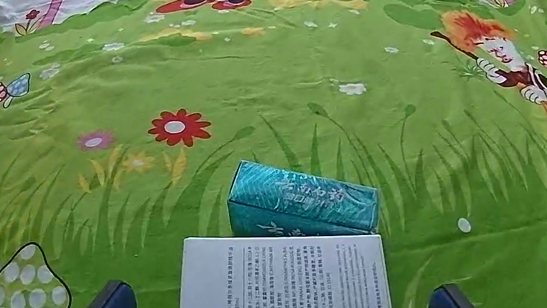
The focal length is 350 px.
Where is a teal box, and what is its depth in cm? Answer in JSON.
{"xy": [304, 203], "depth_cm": 15.7}
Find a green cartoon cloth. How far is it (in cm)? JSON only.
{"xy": [230, 82], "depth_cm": 24.7}
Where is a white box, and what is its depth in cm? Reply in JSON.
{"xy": [284, 288], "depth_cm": 13.1}
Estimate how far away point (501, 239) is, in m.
0.186
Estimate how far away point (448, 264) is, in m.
0.177
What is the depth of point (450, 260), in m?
0.178
